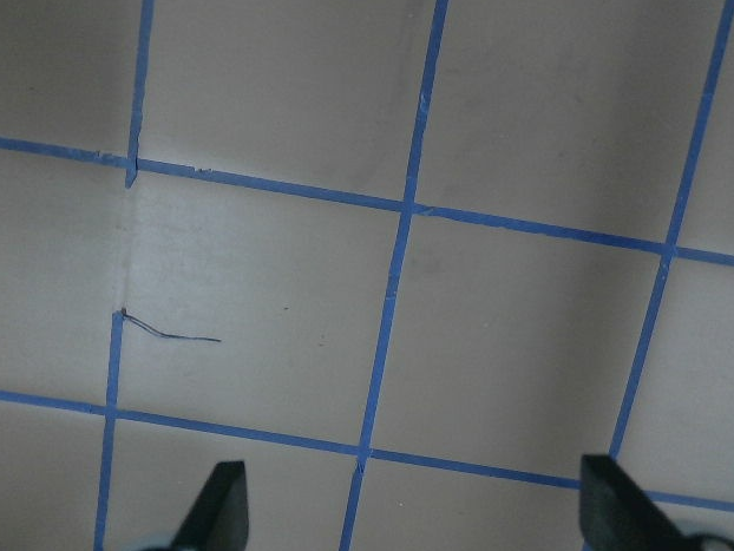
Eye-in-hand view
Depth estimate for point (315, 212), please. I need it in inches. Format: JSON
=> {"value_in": 19.3}
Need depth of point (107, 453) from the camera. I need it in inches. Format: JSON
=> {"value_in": 21.3}
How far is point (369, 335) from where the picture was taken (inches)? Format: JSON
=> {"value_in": 20.1}
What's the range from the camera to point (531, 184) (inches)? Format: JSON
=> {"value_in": 19.0}
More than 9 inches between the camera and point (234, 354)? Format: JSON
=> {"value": true}
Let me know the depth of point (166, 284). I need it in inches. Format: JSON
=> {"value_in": 19.9}
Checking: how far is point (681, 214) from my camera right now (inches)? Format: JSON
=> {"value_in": 19.1}
